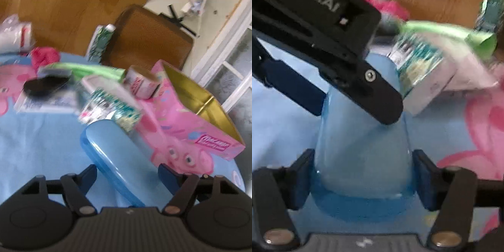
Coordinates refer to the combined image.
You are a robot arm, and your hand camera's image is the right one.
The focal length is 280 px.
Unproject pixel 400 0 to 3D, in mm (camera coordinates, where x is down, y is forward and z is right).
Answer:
(-280, 592, 54)

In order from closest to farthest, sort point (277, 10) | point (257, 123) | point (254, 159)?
1. point (277, 10)
2. point (254, 159)
3. point (257, 123)

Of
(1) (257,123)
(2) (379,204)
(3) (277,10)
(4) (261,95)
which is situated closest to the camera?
(3) (277,10)

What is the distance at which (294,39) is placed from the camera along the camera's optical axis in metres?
0.107

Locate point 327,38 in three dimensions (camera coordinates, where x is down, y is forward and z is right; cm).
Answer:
(-2.9, 9.0, -1.7)

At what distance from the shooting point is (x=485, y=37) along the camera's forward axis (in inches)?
12.14

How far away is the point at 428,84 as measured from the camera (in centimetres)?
22.3

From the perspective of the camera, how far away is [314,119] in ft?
0.719

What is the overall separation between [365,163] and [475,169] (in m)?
0.102

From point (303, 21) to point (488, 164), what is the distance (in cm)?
16.5

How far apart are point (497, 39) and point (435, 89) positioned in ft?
1.086

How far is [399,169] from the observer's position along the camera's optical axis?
123 millimetres

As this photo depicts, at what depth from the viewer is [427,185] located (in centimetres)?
10.4

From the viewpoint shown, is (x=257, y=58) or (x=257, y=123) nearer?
(x=257, y=58)

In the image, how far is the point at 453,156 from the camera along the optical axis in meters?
0.199

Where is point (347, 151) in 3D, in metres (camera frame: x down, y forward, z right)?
(0.011, 0.126, -0.014)

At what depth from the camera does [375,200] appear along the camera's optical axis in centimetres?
11.5

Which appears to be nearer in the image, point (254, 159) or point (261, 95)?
point (254, 159)

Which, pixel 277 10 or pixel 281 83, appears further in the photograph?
pixel 281 83

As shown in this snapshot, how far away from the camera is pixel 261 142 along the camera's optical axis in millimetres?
189

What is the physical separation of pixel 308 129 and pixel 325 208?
3.78 inches

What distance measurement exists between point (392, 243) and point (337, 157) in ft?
0.223

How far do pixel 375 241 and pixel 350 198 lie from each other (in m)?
0.055
